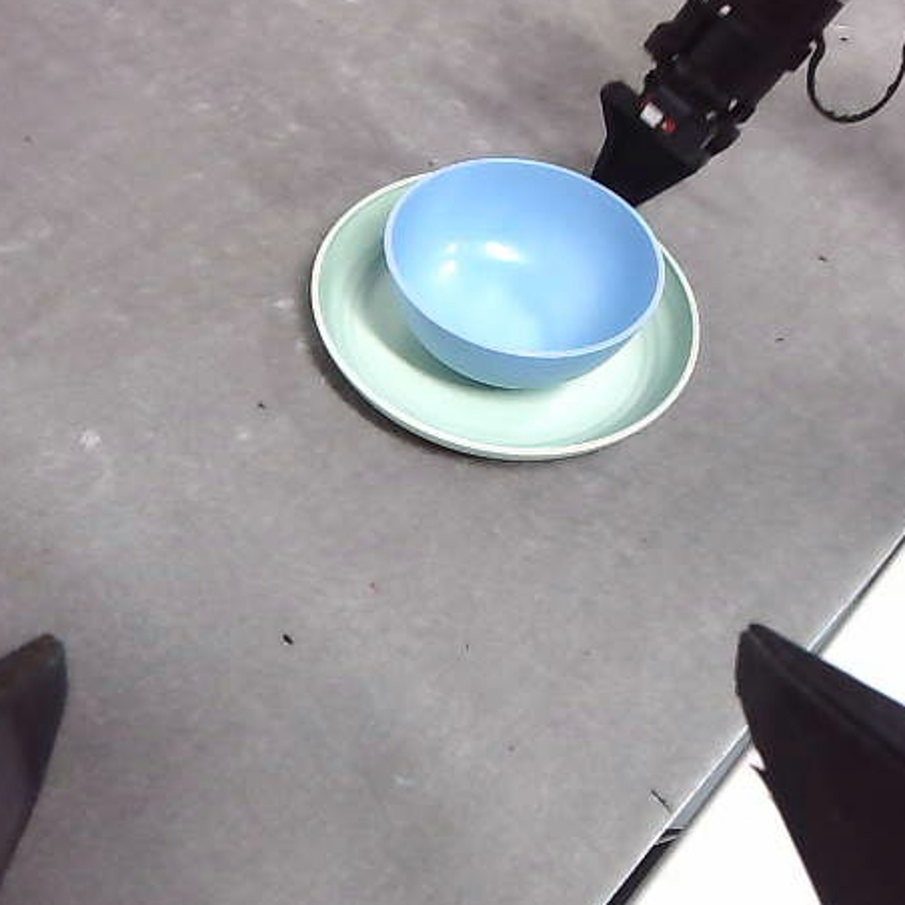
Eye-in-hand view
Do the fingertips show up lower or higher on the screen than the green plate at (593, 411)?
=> Lower
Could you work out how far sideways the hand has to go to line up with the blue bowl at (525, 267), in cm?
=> Right by 6.5 cm
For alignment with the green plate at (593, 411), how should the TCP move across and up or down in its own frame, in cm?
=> Right by 9.4 cm and down by 7.7 cm
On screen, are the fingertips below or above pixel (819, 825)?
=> Above
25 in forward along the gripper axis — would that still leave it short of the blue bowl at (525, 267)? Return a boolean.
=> False
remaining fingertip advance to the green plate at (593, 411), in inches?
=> Approx. 12.9 in
